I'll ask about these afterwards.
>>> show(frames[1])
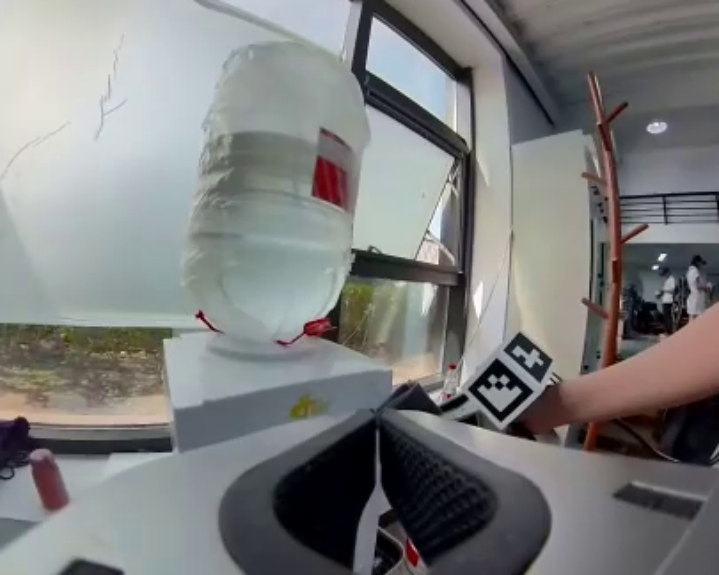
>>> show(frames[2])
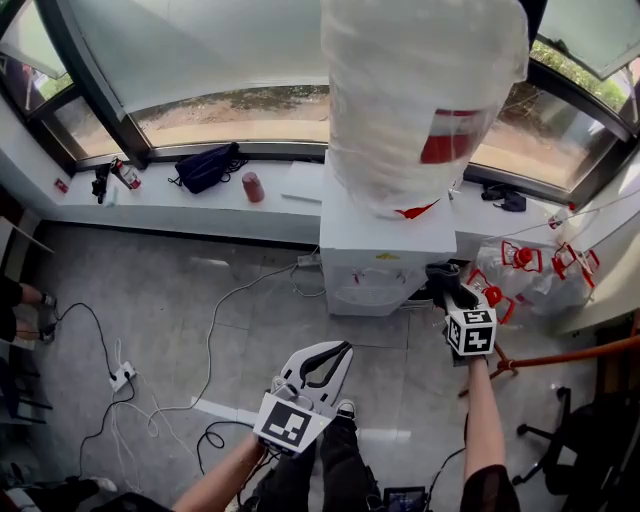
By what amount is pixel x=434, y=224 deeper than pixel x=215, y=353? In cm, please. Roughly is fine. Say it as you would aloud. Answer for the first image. one hundred eleven centimetres
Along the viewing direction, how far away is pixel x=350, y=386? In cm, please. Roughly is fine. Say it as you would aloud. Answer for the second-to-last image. thirty-five centimetres
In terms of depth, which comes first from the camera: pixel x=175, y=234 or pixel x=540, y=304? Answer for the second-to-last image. pixel x=175, y=234
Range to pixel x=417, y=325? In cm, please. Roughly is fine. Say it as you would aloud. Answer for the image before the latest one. one hundred fifty-three centimetres
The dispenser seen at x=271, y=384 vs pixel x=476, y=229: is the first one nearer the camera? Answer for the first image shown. yes
